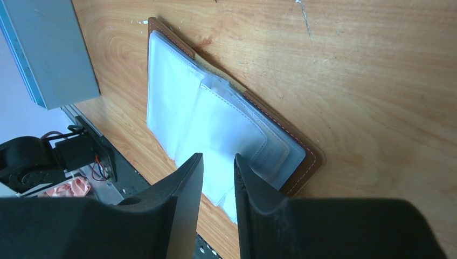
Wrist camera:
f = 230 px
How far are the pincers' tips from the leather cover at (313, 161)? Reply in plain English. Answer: The leather cover is 6.0 cm away.
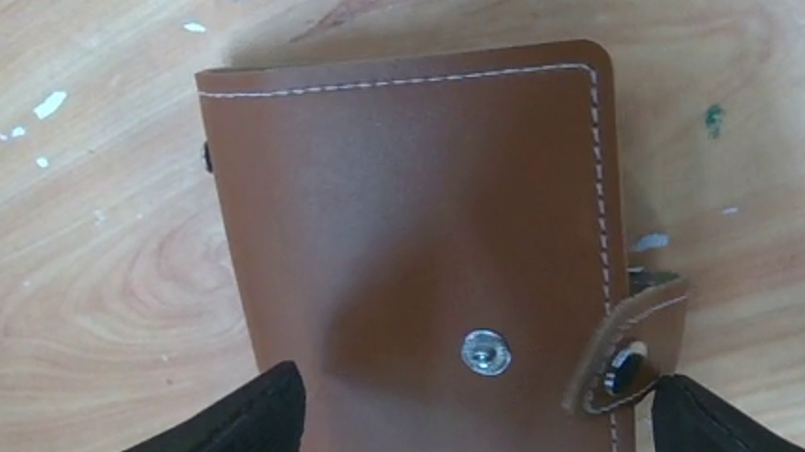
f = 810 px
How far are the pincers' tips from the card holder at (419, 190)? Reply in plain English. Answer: The card holder is 4.0 cm away.
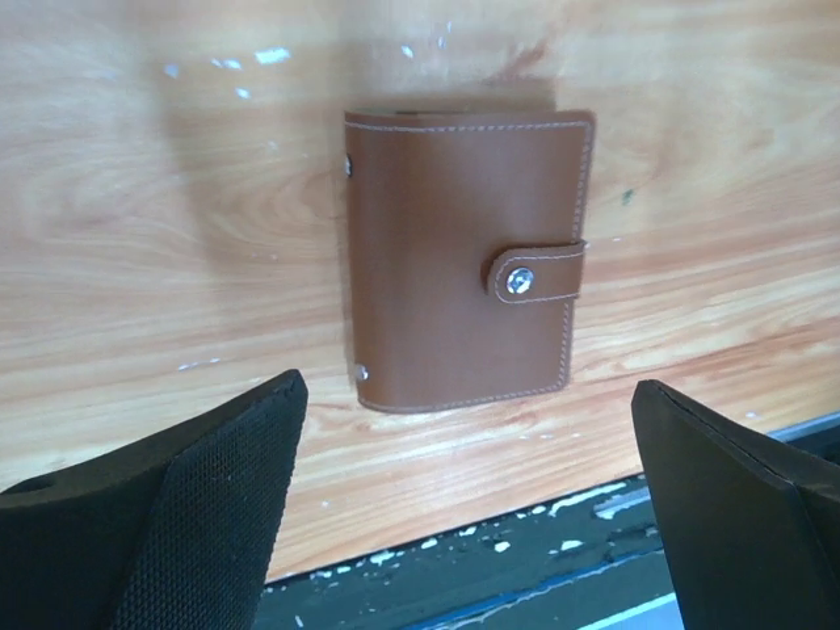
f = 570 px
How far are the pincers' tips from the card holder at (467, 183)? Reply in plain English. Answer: The card holder at (467, 183) is 6.5 cm away.
